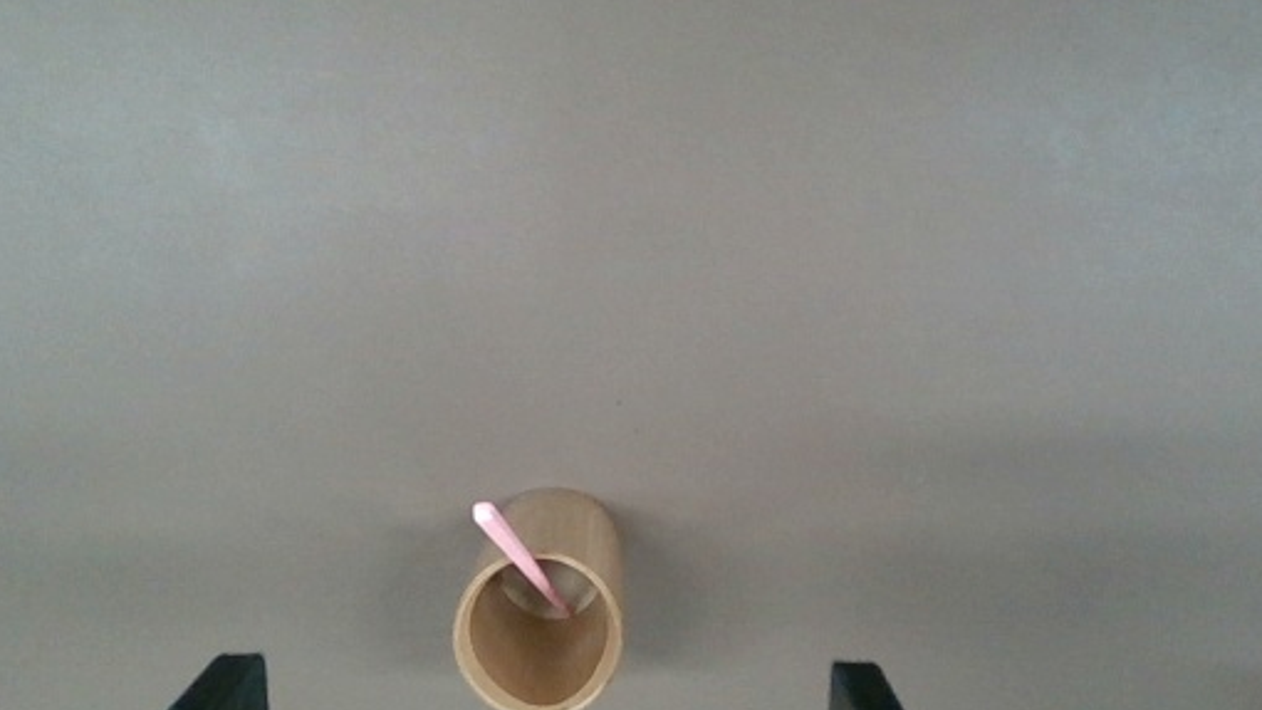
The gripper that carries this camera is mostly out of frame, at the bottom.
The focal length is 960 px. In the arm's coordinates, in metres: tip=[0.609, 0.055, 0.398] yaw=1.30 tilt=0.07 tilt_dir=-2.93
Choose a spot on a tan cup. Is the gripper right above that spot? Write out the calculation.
Tan cup: pixel (540, 664)
Spot straight below the gripper: (616, 395)
Error right in the image ≈ -0.040 m
Error up in the image ≈ -0.133 m
Image right, in the arm's axes = (cos(yaw), sin(yaw)) = (cos(1.30), sin(1.30)) = (0.267, 0.964)
Image up, in the arm's axes = (-sin(yaw), cos(yaw)) = (-0.964, 0.267)
Move = error right * image right + error up * image up = -0.040 * (0.267, 0.964) + (-0.133) * (-0.964, 0.267) = (0.118, -0.074) m
Goal = tip + move = (0.609, 0.055) + (0.118, -0.074) = (0.727, -0.019) m
Length of the move = sqrt(0.118^2 + (-0.074)^2) = 0.139 m
Lined up (within 0.02 m)? 0.139 >= 0.02, so no
